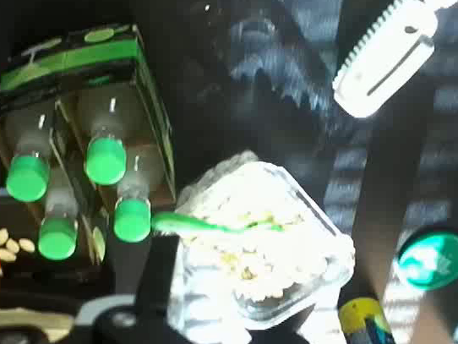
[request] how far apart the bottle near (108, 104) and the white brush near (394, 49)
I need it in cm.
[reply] Around 23.9 centimetres, point to point.
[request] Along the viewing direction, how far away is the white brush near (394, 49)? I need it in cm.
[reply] Close to 51.4 centimetres.
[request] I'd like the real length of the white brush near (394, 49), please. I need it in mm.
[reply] My estimate is 110 millimetres.
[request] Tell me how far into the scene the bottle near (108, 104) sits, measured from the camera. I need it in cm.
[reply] Its depth is about 44.5 centimetres.
